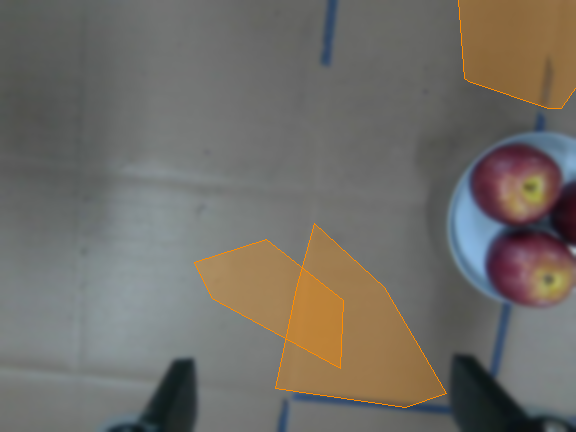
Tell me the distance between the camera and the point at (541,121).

The camera is separated from the point at (541,121) by 44.6 centimetres.

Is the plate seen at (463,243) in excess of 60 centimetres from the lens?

No.

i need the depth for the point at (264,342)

The z-distance from the camera to the point at (264,342) is 47.7 centimetres.

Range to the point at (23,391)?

Looking through the camera, the point at (23,391) is about 48.1 centimetres away.

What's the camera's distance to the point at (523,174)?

The range from the camera to the point at (523,174) is 38.4 centimetres.

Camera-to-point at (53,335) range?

From the lens, the point at (53,335) is about 47.1 centimetres away.

